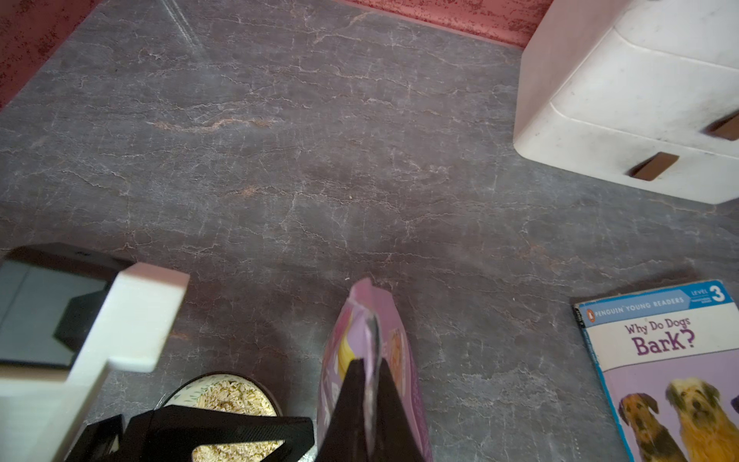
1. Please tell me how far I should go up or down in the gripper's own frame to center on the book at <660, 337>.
You'd move 0.132 meters down.
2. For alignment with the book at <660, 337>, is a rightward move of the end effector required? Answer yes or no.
yes
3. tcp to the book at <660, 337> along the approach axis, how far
The book at <660, 337> is 0.135 meters ahead.
